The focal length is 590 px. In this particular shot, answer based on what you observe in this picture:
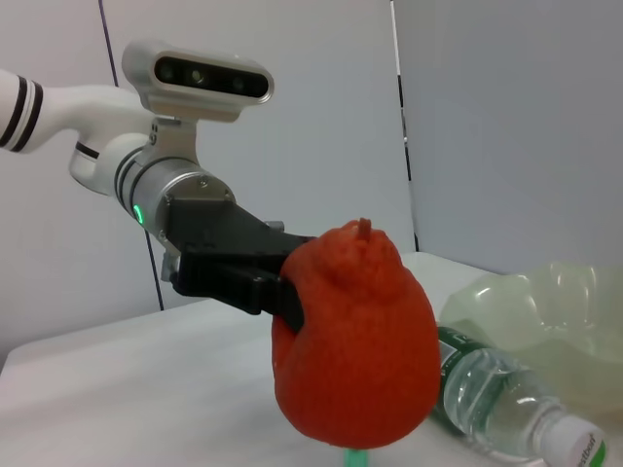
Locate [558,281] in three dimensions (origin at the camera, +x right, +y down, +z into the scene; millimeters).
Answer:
(229, 44, 566)

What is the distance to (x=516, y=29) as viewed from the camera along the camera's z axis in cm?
65.3

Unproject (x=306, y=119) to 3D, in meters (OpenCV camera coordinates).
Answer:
(-0.017, -0.167, 0.848)

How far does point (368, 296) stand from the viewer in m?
0.203

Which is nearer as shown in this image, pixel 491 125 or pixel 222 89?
pixel 222 89

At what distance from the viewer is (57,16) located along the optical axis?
73.2 centimetres

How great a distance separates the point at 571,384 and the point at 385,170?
20.75 inches

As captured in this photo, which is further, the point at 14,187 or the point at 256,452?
the point at 14,187

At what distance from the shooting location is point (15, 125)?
1.220 feet

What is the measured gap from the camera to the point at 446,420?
1.417ft

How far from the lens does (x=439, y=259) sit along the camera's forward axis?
0.875 meters

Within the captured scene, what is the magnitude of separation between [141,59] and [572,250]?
0.518 meters

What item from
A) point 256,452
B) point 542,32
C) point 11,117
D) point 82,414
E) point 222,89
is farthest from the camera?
point 542,32

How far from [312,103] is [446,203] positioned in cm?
23.9

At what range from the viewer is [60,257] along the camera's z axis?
779 millimetres

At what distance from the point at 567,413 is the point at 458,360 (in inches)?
3.07

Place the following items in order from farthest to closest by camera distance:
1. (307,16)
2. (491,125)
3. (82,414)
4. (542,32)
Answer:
1. (307,16)
2. (491,125)
3. (542,32)
4. (82,414)

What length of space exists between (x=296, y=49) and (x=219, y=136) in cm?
16.3

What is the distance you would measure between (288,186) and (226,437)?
0.466 meters

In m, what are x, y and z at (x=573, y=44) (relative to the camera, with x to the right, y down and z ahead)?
(0.252, -0.189, 0.587)

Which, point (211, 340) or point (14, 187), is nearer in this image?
point (211, 340)

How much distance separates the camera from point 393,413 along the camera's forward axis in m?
0.203

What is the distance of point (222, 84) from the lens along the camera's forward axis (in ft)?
1.006
